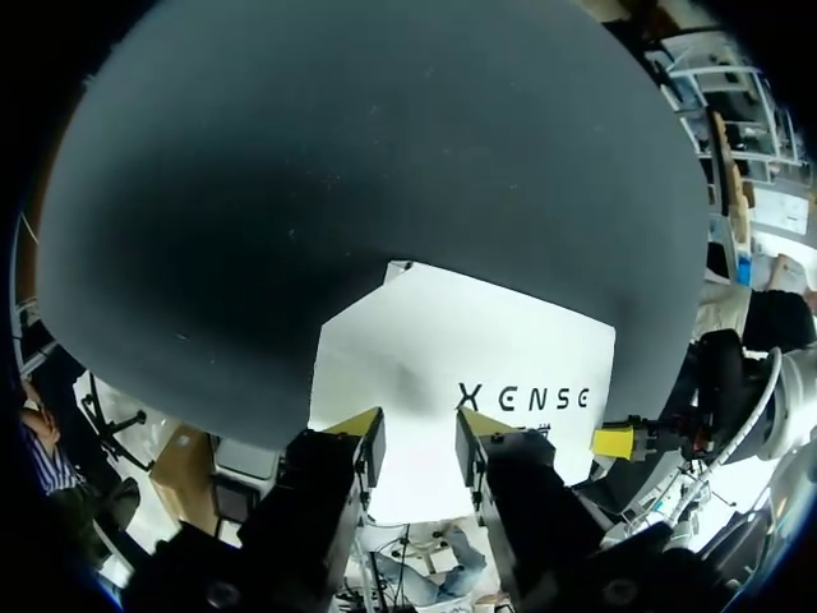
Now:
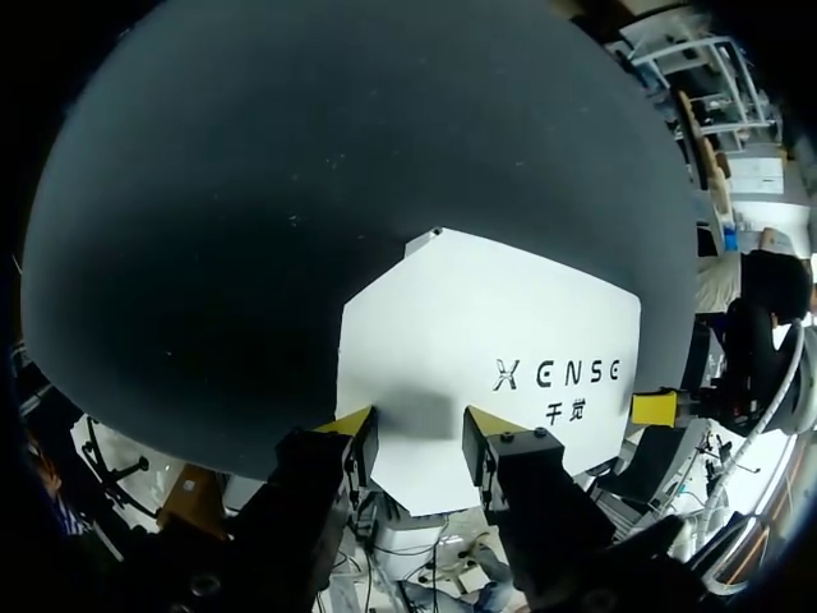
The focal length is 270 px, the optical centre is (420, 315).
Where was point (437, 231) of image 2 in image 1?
[408, 265]
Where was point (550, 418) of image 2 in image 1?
hidden
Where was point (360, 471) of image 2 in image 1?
on the gripper
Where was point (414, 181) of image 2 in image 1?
[402, 203]
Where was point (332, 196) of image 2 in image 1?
[326, 214]
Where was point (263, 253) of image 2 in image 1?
[265, 261]
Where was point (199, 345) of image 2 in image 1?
[208, 332]
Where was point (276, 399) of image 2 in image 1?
[269, 381]
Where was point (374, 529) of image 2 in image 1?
hidden
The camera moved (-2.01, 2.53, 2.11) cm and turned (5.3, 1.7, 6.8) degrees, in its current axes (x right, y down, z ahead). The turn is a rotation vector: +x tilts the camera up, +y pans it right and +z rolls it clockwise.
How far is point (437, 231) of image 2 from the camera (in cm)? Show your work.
Same point in image 1: (408, 265)
Lens distortion: small
Corrected for the turn = (408, 265) rotated by (-5.3, -1.7, -6.8) degrees = (396, 293)
Shift in y = 293 - 231 = 62 px
Pixels from centre = 293 - 315 = -22 px
Depth = (focal length · move down - pixels from centre · move ahead) / shift = (270 · 2.53 - (-22) · 2.11) / 62 = (683.1 - (-46.42)) / 62 = 729.52 / 62 = 11.8 cm
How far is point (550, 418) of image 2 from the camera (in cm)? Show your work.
Same point in image 1: hidden, so can't triangulate
Depth ≈ 14.3 cm
